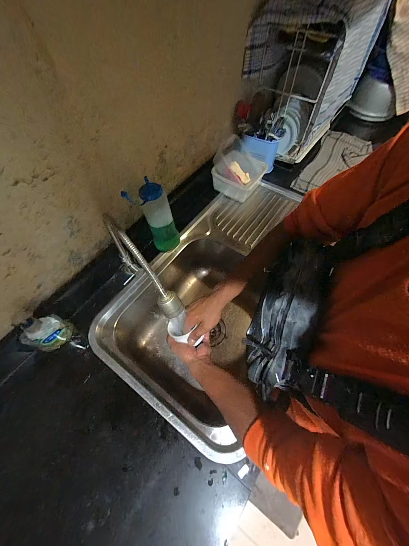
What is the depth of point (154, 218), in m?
0.611
